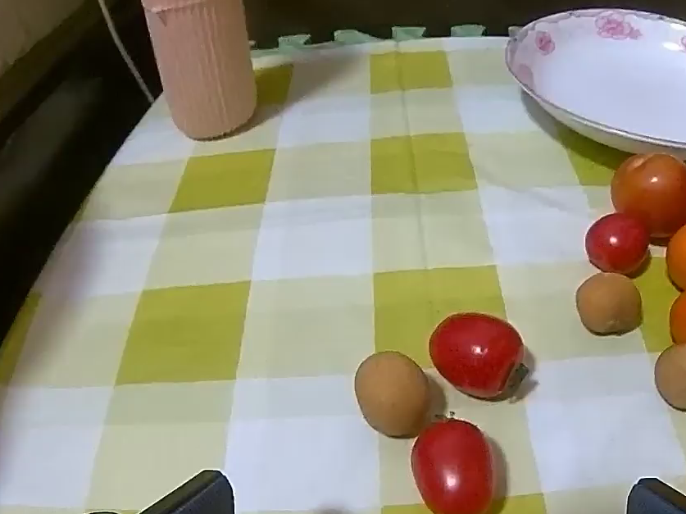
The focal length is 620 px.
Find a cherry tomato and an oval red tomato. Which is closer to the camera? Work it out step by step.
Cherry tomato: pixel (452, 462), depth ≈ 19.1 cm
Oval red tomato: pixel (615, 240), depth ≈ 26.4 cm
Compare the depths: 19.1 < 26.4
Answer: cherry tomato
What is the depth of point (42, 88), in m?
0.32
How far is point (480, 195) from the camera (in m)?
0.31
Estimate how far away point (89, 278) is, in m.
0.28
